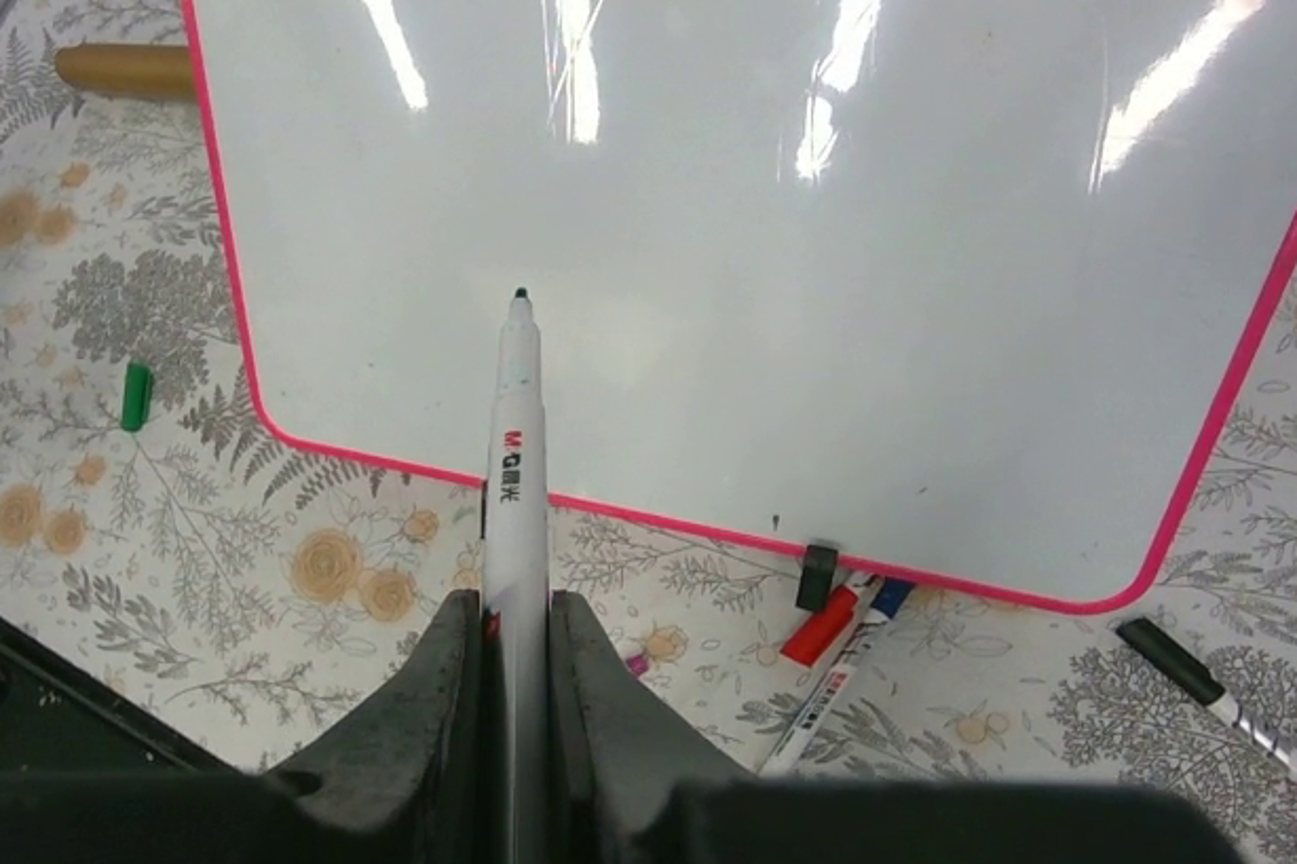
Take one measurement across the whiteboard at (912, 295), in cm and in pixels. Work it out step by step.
Real size ≈ 41.7 cm
Edge pixels: (237, 295), (1276, 295)
Size in the image = 1276 − 237 = 1039 px
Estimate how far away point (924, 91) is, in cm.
29.7
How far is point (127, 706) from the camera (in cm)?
49.8
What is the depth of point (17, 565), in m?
0.54
